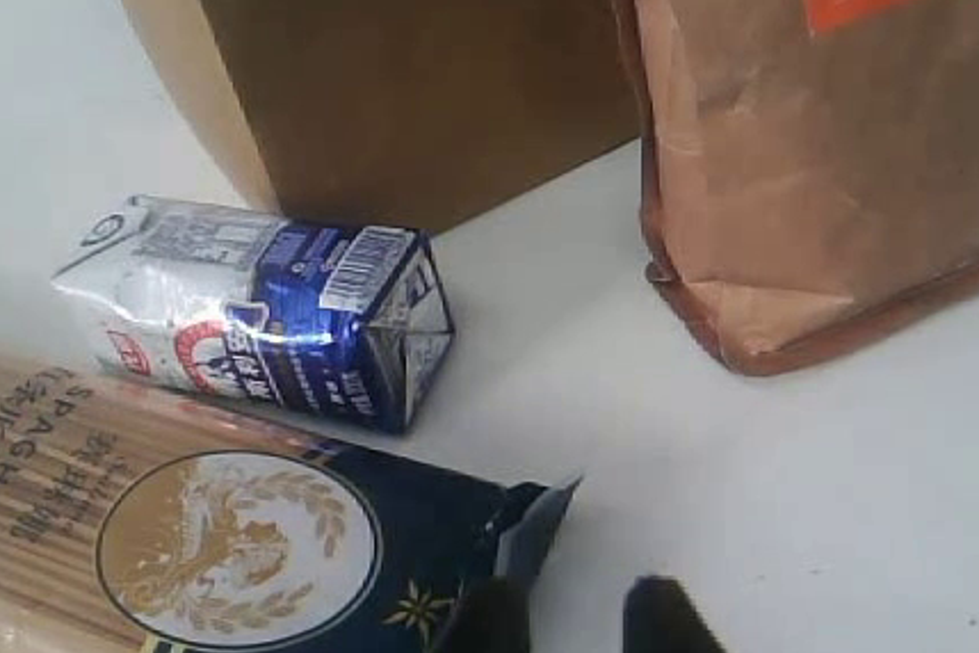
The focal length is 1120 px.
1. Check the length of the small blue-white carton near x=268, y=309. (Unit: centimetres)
Approx. 10.9 centimetres.
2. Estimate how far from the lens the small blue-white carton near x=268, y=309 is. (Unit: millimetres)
Approx. 295 millimetres.
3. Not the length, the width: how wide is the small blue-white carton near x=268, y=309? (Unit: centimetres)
Approx. 5.2 centimetres.
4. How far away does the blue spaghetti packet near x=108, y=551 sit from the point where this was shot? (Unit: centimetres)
Approx. 26.7 centimetres.
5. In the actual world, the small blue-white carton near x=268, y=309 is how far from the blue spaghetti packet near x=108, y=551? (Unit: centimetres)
Approx. 7.2 centimetres.
